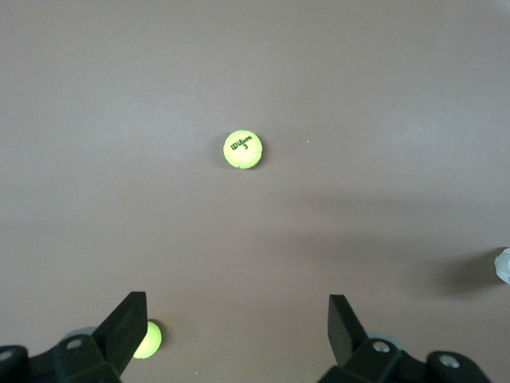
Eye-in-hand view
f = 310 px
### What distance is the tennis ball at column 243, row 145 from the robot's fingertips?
39.6 centimetres

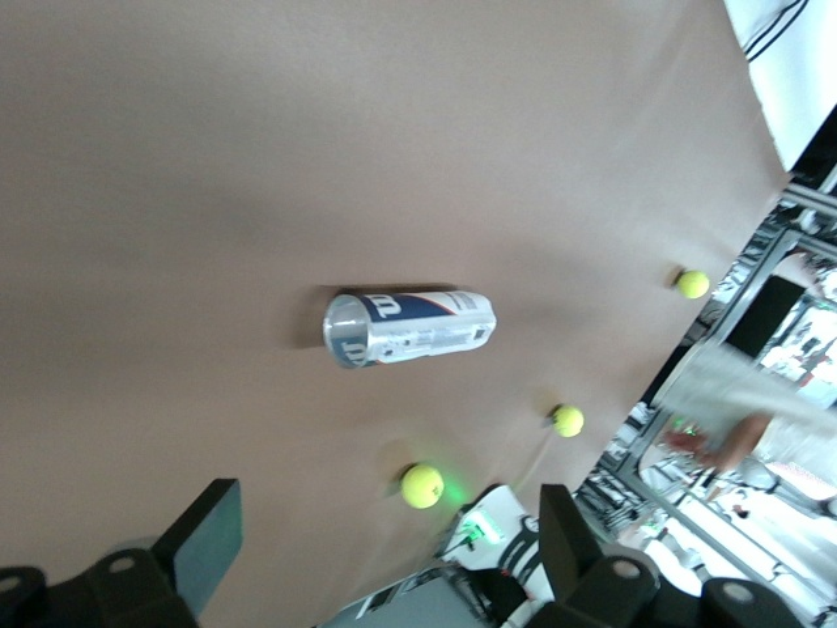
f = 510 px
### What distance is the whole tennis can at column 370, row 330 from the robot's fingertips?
32.6 centimetres

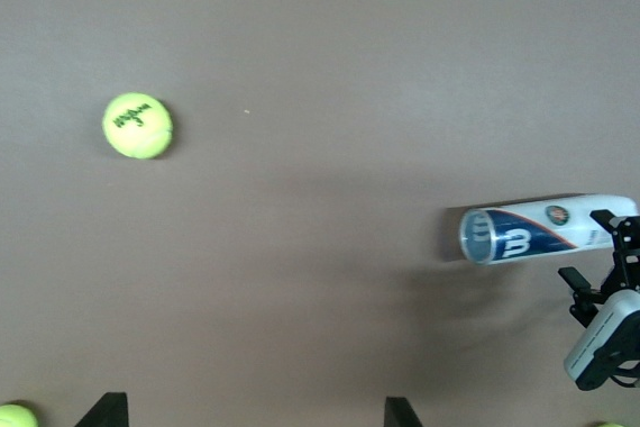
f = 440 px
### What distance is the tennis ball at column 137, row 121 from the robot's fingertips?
37.2 centimetres

